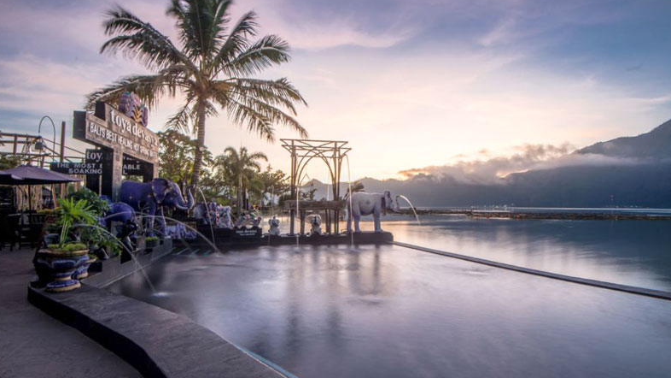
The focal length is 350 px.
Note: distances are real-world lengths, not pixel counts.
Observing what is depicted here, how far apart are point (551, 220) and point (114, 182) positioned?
87.2 metres

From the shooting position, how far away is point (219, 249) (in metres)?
13.2

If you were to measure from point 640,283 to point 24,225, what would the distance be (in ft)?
67.9

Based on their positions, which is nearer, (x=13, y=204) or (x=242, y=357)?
(x=242, y=357)

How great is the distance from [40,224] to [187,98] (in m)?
8.71

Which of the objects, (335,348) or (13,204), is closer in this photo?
(335,348)

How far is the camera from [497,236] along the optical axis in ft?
112

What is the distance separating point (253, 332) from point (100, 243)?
441 centimetres

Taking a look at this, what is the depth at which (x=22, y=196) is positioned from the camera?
67.2ft

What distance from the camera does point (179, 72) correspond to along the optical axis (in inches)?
619

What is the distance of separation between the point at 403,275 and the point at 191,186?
471 inches

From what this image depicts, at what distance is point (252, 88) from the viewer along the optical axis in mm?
16682

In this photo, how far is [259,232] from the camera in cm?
1470

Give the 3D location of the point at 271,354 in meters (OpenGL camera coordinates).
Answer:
(-0.67, -1.75, -3.67)

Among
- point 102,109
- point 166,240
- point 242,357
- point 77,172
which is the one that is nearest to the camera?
point 242,357

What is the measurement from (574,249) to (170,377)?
27.9 metres

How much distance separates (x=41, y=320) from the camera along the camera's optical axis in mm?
4309

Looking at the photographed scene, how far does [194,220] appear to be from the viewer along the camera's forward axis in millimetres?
14804

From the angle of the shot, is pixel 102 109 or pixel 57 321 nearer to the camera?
pixel 57 321

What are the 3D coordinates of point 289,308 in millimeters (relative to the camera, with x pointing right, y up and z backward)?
(-709, -1853, -5391)

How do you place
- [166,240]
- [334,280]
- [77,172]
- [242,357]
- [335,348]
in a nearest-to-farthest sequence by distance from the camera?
[242,357]
[335,348]
[334,280]
[166,240]
[77,172]

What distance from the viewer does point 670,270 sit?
15.7 meters

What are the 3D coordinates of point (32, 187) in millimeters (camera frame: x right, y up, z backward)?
(-19786, 76, -22643)
